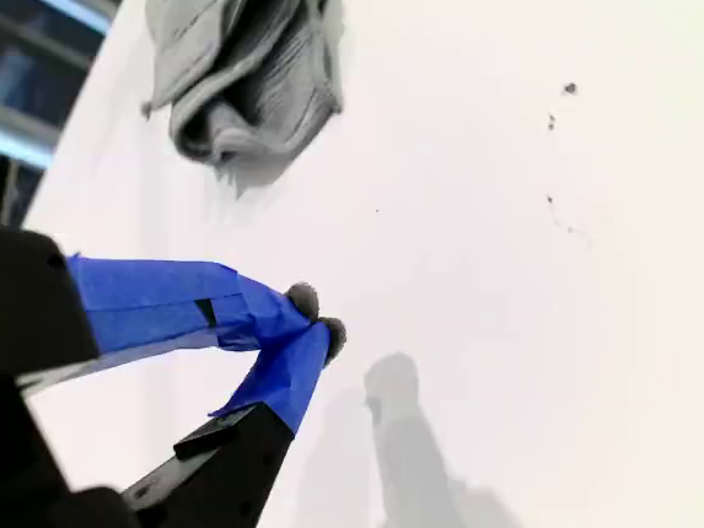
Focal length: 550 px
<question>Say the depth of the point at 676,421. In millimetres, please. Tell me briefly.</question>
<answer>I'd say 100mm.</answer>
<question>Say the depth of the point at 638,344. In millimetres, please. Tell me briefly.</question>
<answer>I'd say 109mm.</answer>
<question>Say the depth of the point at 629,129. In millimetres, please. Tell me briefly.</question>
<answer>I'd say 123mm.</answer>
<question>Say the depth of the point at 442,308. In millimetres, please. Tell me briefly.</question>
<answer>I'd say 144mm.</answer>
<question>Say the depth of the point at 286,279. In millimetres, please. Tell me briefly.</question>
<answer>I'd say 198mm.</answer>
<question>Say the depth of the point at 336,275. In millimetres, please. Tell me briefly.</question>
<answer>I'd say 179mm.</answer>
<question>Tell me the distance from the viewpoint to the point at 242,265. In millimetres, please. Tell me briefly.</question>
<answer>225mm or so.</answer>
